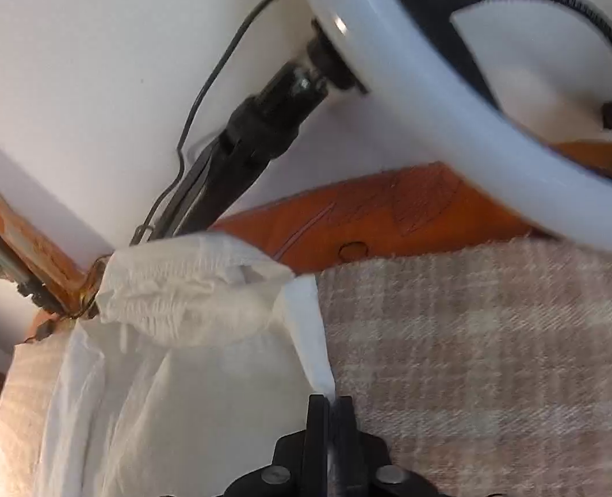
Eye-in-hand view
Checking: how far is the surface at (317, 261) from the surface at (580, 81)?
0.163m
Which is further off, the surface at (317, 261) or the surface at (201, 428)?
the surface at (317, 261)
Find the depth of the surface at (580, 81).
0.113m
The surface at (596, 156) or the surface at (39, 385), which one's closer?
the surface at (596, 156)
